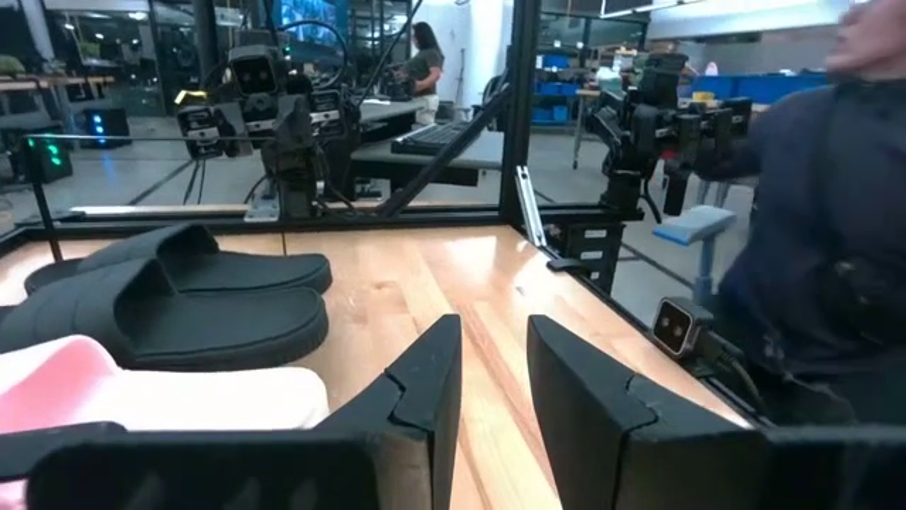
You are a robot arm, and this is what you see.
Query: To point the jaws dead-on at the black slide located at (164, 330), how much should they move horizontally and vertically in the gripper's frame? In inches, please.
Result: 8.2 inches to the left / 3.7 inches down.
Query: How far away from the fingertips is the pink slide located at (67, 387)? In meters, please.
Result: About 0.252 meters.
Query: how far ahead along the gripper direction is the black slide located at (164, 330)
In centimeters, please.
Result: About 17.4 centimeters.
